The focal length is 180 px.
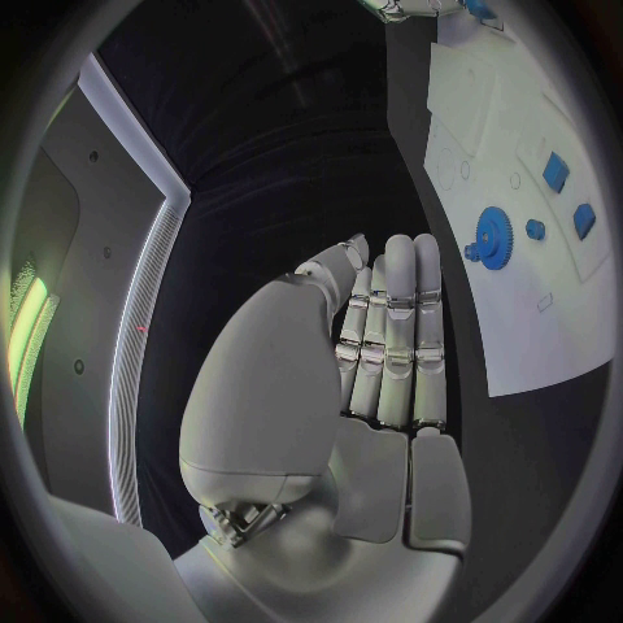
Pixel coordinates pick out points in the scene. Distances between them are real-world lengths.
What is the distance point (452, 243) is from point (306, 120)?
1.237m

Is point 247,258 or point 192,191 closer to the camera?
point 247,258

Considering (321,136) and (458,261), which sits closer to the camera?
(458,261)

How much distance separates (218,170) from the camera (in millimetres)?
1326

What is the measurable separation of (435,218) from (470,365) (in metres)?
0.241

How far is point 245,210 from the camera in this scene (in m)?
1.016

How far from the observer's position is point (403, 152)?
38.9 cm

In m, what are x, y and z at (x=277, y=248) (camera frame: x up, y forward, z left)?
(0.255, 0.843, 0.184)

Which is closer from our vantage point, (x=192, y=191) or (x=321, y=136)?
(x=321, y=136)

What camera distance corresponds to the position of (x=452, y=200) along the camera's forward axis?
0.217 metres

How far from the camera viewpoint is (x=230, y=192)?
1.150 meters

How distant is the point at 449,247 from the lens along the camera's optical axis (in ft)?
0.861

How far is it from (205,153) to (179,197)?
46.7 cm

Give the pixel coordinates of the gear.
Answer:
[493,236]

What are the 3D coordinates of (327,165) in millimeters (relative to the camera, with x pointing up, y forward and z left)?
(689, 896, -79)

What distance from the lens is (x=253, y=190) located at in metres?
1.053

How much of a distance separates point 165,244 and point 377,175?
169.0cm

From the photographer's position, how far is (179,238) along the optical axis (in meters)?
1.248
